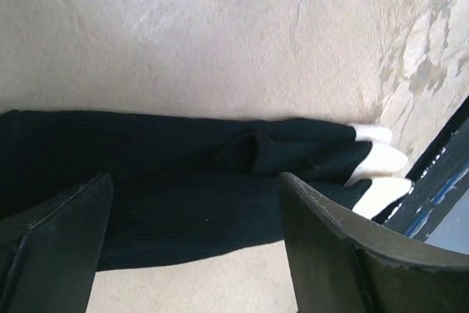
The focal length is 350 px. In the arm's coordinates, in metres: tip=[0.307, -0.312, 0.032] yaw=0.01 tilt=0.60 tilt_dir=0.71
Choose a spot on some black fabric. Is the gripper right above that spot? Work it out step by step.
Black fabric: at (195, 168)
Where the gripper would land: (178, 159)
Error right in the image ≈ 0.008 m
Error up in the image ≈ -0.007 m
Image right, in the arm's axes = (cos(yaw), sin(yaw)) = (cos(0.01), sin(0.01)) = (1.000, 0.010)
Image up, in the arm's axes = (-sin(yaw), cos(yaw)) = (-0.010, 1.000)
Move = error right × image right + error up × image up = 0.008 × (1.000, 0.010) + (-0.007) × (-0.010, 1.000) = (0.008, -0.007) m
Target = tip + move = (0.307, -0.312) + (0.008, -0.007) = (0.315, -0.319) m
Length of the move = √(0.008² + (-0.007)²) = 0.011 m
Lined up (within 0.02 m)? 0.011 < 0.02, so yes
